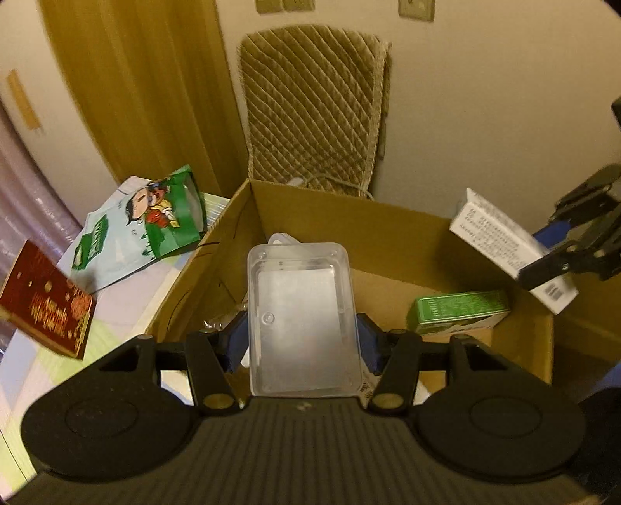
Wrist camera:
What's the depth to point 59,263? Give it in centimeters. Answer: 43.2 centimeters
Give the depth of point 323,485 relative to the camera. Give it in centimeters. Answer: 3.7 centimeters
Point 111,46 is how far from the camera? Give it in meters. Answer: 0.396 meters
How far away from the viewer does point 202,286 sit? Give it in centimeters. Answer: 27.2 centimeters
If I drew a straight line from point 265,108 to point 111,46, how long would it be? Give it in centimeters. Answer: 48.0 centimeters
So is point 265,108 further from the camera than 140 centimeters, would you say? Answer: no
